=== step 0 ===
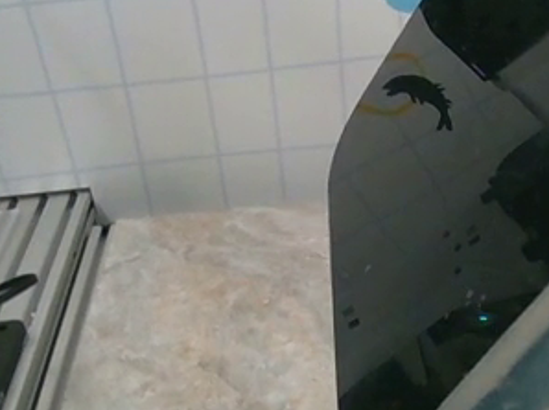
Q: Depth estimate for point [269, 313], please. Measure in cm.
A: 59.4
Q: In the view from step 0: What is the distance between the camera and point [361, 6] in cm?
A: 70.1
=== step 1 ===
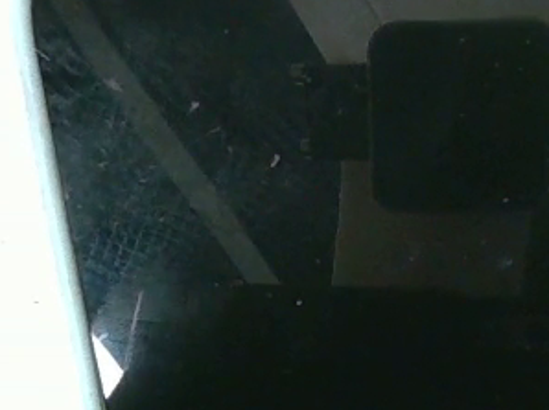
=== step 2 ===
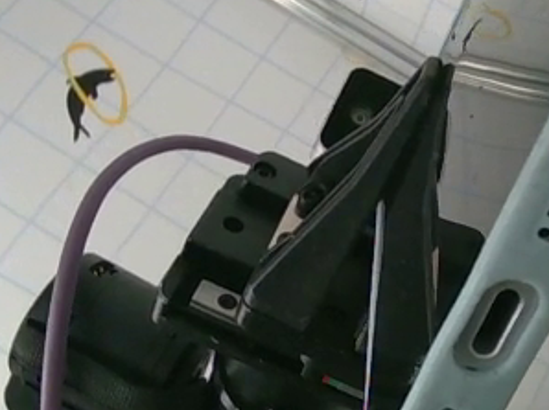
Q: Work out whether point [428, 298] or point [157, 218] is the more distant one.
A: point [157, 218]
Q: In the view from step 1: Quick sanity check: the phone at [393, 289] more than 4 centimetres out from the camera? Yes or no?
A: yes
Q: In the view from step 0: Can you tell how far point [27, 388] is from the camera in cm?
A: 55.6
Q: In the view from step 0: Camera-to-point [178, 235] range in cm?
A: 70.8
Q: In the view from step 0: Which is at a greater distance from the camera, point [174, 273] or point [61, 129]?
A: point [61, 129]
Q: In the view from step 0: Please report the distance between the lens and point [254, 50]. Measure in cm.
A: 72.2
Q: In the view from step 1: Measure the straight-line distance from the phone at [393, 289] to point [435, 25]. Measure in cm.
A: 3.1
